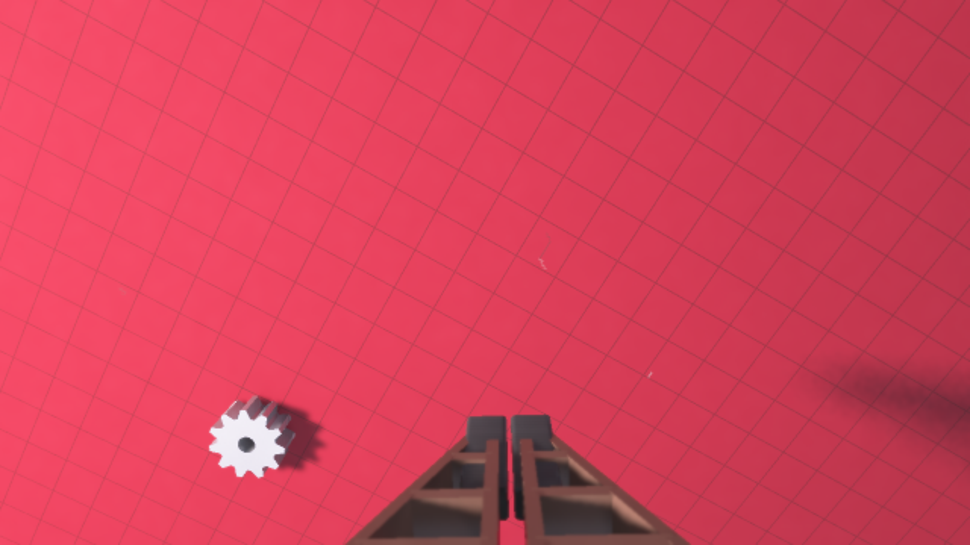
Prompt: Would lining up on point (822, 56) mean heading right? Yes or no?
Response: yes

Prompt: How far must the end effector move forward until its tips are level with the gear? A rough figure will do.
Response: 90 mm

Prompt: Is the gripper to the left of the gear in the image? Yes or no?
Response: no

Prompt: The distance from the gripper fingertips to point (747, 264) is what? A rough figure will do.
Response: 143 mm

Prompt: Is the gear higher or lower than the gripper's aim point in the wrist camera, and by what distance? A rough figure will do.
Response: down 54 mm

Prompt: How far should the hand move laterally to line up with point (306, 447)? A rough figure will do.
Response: left 87 mm

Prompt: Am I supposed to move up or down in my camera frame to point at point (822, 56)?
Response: up

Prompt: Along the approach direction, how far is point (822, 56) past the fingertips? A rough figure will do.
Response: 101 mm

